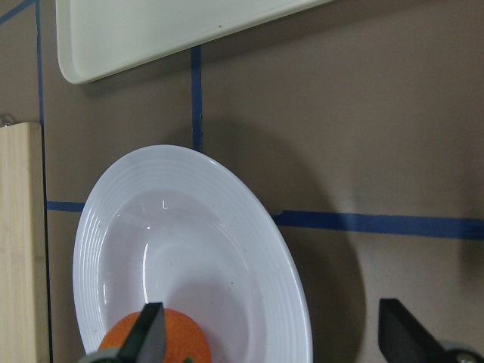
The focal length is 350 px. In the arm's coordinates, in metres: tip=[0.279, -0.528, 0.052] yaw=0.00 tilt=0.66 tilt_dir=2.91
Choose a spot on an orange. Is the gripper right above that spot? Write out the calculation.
Orange: pixel (187, 344)
Where the gripper would land: (292, 296)
Error right in the image: about -0.076 m
Error up in the image: about -0.042 m
Image right, in the arm's axes = (cos(yaw), sin(yaw)) = (cos(0.00), sin(0.00)) = (1.000, 0.000)
Image up, in the arm's axes = (-sin(yaw), cos(yaw)) = (0.000, 1.000)
Move = error right * image right + error up * image up = -0.076 * (1.000, 0.000) + (-0.042) * (0.000, 1.000) = (-0.076, -0.042) m
Goal = tip + move = (0.279, -0.528) + (-0.076, -0.042) = (0.203, -0.570) m
Distance to move = sqrt((-0.076)^2 + (-0.042)^2) = 0.087 m
Lined up (within 0.02 m)? 0.087 >= 0.02, so no
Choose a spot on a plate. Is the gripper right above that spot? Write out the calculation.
Plate: pixel (174, 232)
Where the gripper would land: (292, 296)
Error right in the image: about -0.111 m
Error up in the image: about 0.024 m
Image right, in the arm's axes = (cos(yaw), sin(yaw)) = (cos(0.00), sin(0.00)) = (1.000, 0.000)
Image up, in the arm's axes = (-sin(yaw), cos(yaw)) = (0.000, 1.000)
Move = error right * image right + error up * image up = -0.111 * (1.000, 0.000) + 0.024 * (0.000, 1.000) = (-0.111, 0.024) m
Goal = tip + move = (0.279, -0.528) + (-0.111, 0.024) = (0.168, -0.504) m
Distance to move = sqrt((-0.111)^2 + 0.024^2) = 0.114 m
Lined up (within 0.02 m)? 0.114 >= 0.02, so no
